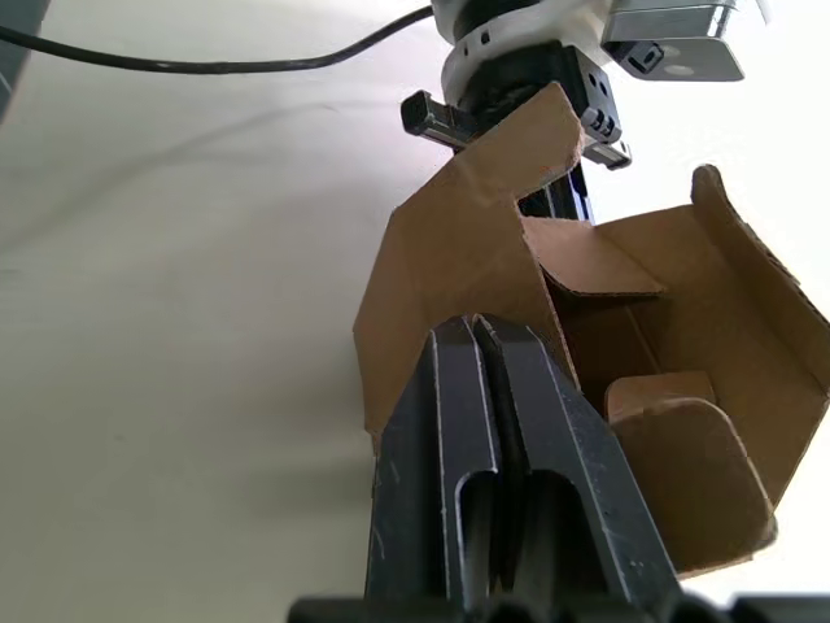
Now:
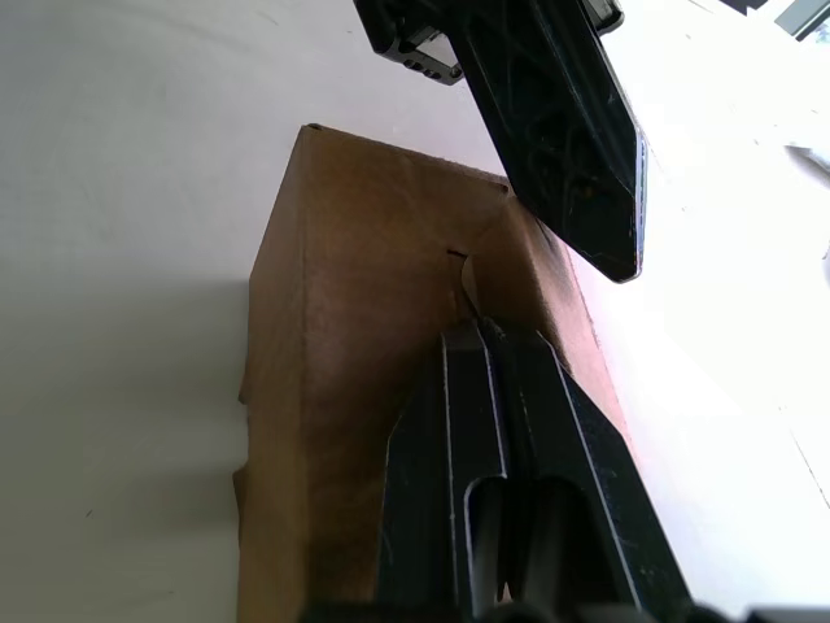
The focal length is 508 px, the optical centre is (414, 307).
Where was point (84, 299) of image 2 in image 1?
[254, 381]
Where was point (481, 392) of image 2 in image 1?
on the gripper
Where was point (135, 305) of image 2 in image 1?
[288, 381]
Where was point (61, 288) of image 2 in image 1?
[238, 375]
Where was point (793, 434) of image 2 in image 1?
out of view
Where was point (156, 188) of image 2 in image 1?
[288, 288]
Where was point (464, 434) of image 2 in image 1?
on the gripper
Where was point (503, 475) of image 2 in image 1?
on the gripper
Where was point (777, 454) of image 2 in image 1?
out of view
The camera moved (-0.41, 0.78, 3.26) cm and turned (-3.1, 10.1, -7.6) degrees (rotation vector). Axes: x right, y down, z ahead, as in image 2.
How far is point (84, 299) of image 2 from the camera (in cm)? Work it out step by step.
Same point in image 1: (254, 381)
Lens distortion: small
With the camera's turn undone = (254, 381) rotated by (3.1, -10.1, 7.6) degrees = (143, 328)
Shift in x = 143 - 84 = 59 px
Pixels from centre = 143 - 414 = -271 px
Depth = (focal length * move right - pixels from centre * move ahead) / shift = (508 * (-0.41) - (-271) * 3.26) / 59 = (-208.28 - (-883.46)) / 59 = 675.18 / 59 = 11.4 cm
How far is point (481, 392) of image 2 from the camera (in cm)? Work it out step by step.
Same point in image 1: it moves with the camera, so can't triangulate
Depth: about 6.9 cm
